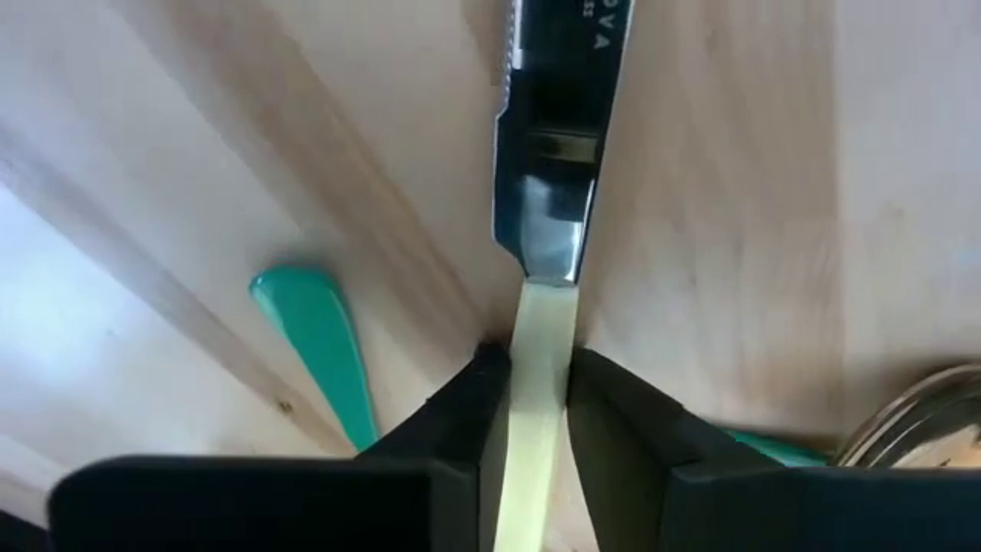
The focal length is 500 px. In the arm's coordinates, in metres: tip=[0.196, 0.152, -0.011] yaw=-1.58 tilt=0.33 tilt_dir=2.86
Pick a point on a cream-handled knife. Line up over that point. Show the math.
Cream-handled knife: at (540, 368)
Going straight down, the gripper lands at: (540, 367)
Offset right in the image ≈ 0.000 m
Offset up in the image ≈ 0.015 m
Image right, in the arm's axes = (cos(yaw), sin(yaw)) = (cos(-1.58), sin(-1.58)) = (-0.009, -1.000)
Image up, in the arm's axes = (-sin(yaw), cos(yaw)) = (1.000, -0.009)
Move = offset right * image right + offset up * image up = 0.000 * (-0.009, -1.000) + 0.015 * (1.000, -0.009) = (0.015, 0.000) m
New position = tip + move = (0.196, 0.152) + (0.015, 0.000) = (0.211, 0.152) m
Length of the move = sqrt(0.015^2 + 0.000^2) = 0.015 m
Lined up before the move (within 0.02 m)? 0.015 < 0.02, so yes
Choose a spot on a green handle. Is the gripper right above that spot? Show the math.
Green handle: at (319, 356)
Going straight down, the gripper lands at: (540, 367)
Offset right in the image ≈ -0.041 m
Offset up in the image ≈ 0.016 m
Image right, in the arm's axes = (cos(yaw), sin(yaw)) = (cos(-1.58), sin(-1.58)) = (-0.009, -1.000)
Image up, in the arm's axes = (-sin(yaw), cos(yaw)) = (1.000, -0.009)
Move = offset right * image right + offset up * image up = -0.041 * (-0.009, -1.000) + 0.016 * (1.000, -0.009) = (0.016, 0.041) m
New position = tip + move = (0.196, 0.152) + (0.016, 0.041) = (0.212, 0.193) m
Length of the move = sqrt(0.016^2 + 0.041^2) = 0.044 m
Lined up (within 0.02 m)? 0.044 >= 0.02, so no
